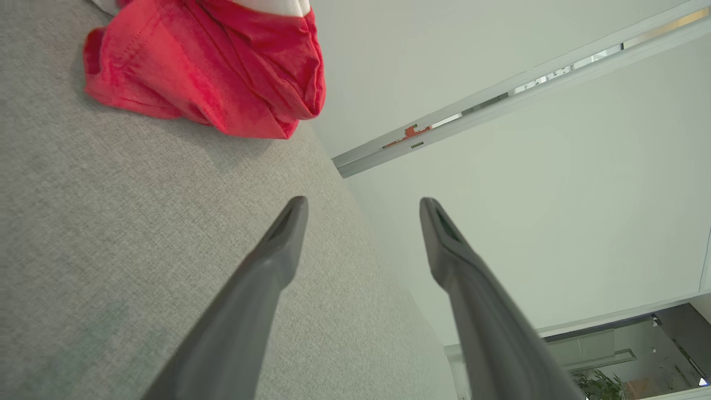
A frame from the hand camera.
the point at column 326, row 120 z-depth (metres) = 0.733
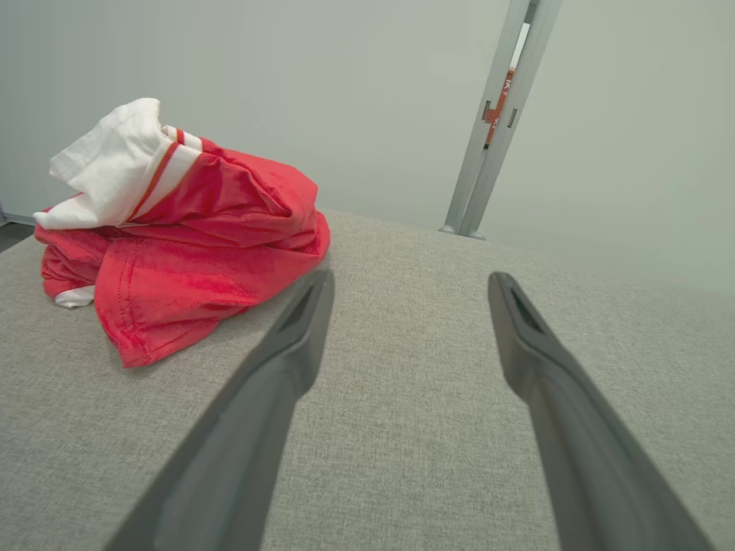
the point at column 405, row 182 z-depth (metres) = 0.748
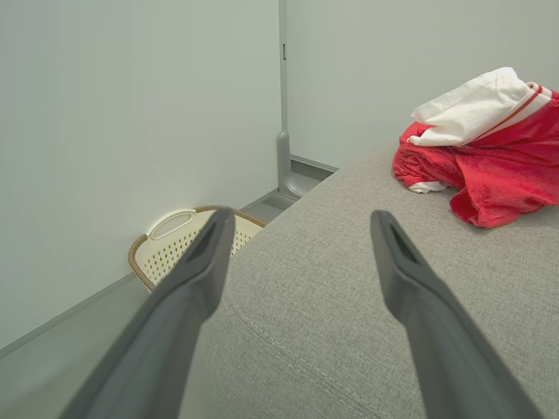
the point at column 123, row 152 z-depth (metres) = 0.575
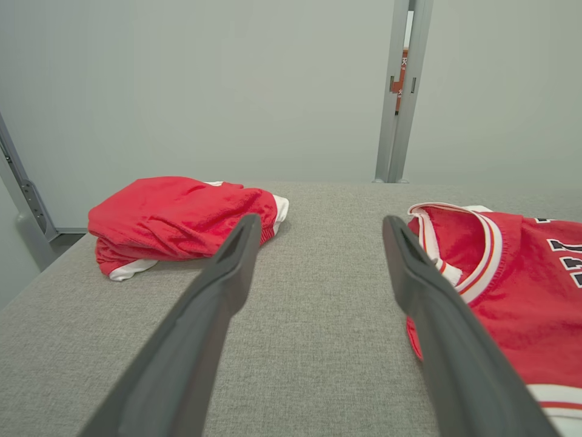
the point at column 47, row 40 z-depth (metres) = 0.663
